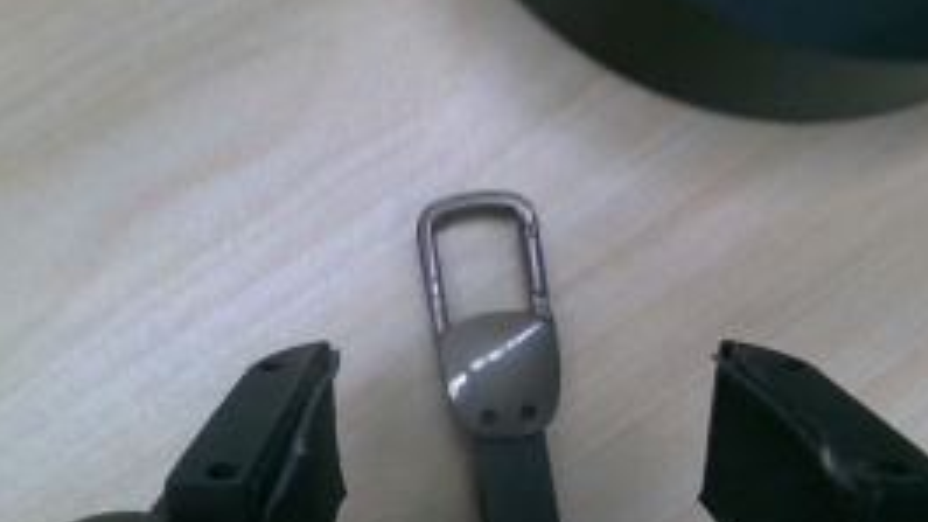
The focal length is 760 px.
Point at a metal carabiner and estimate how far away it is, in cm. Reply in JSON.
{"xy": [499, 352], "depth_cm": 12.8}
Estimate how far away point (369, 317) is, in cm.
13.4
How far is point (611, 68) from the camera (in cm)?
13.8
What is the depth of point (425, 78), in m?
0.136
